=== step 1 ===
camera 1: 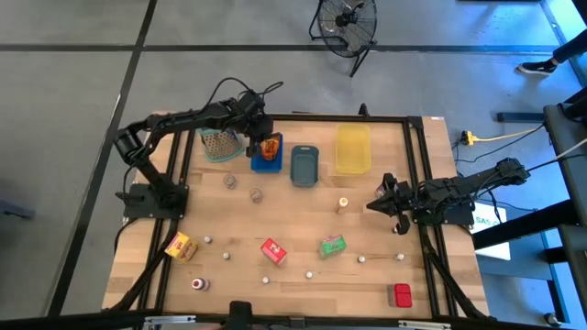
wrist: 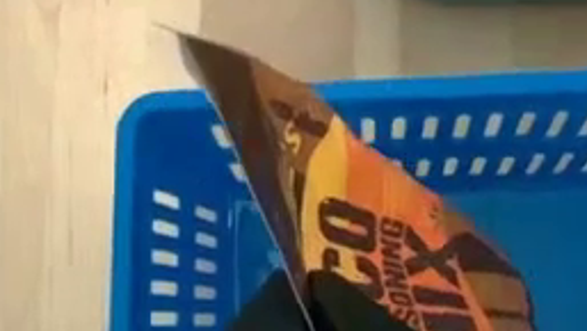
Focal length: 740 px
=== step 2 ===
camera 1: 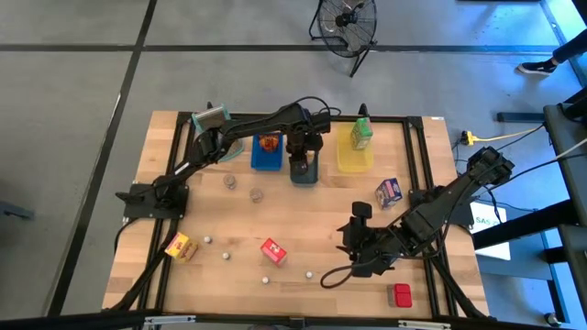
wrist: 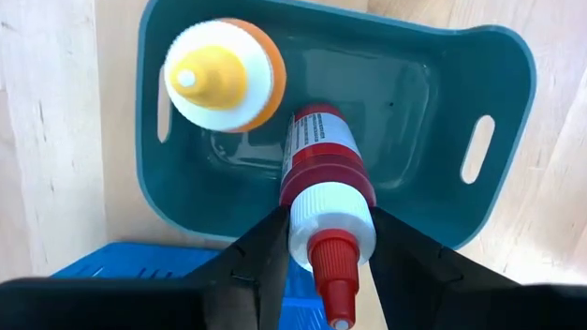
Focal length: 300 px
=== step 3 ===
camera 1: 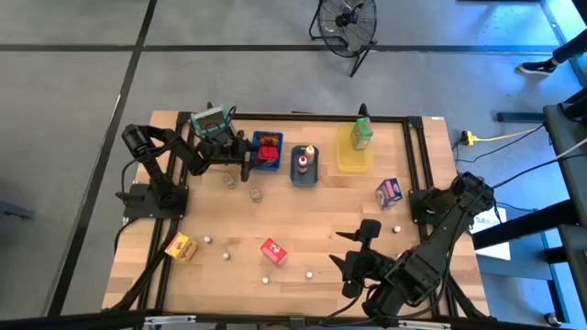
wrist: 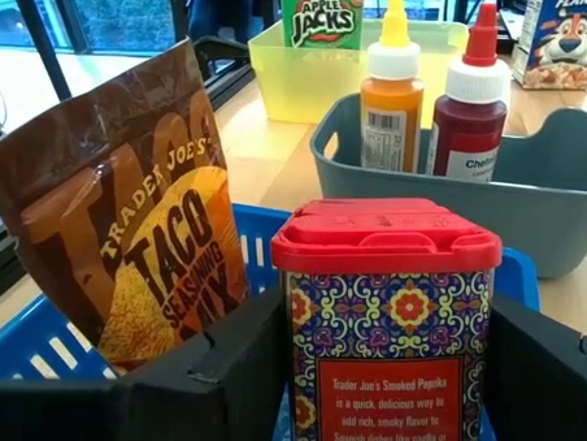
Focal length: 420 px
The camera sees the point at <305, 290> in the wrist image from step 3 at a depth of 8 cm.
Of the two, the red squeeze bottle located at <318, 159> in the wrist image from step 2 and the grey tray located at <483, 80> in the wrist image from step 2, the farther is the grey tray.
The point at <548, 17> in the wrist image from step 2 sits 17 cm from the camera.
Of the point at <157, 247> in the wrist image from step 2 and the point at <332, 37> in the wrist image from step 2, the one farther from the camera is the point at <157, 247> in the wrist image from step 2.
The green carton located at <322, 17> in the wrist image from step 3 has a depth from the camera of 39 cm.
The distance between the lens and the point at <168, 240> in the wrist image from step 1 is 18 cm.
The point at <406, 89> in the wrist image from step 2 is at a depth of 17 cm.
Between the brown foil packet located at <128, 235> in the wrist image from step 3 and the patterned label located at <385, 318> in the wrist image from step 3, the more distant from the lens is the brown foil packet.
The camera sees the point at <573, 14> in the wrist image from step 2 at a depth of 17 cm.
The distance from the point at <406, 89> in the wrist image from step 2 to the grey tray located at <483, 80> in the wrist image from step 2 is 4 cm.
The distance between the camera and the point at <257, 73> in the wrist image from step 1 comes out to 11 cm.
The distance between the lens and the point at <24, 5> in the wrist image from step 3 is 244 cm.
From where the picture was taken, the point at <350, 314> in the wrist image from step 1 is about 9 cm away.
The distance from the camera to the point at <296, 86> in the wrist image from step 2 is 17 cm.
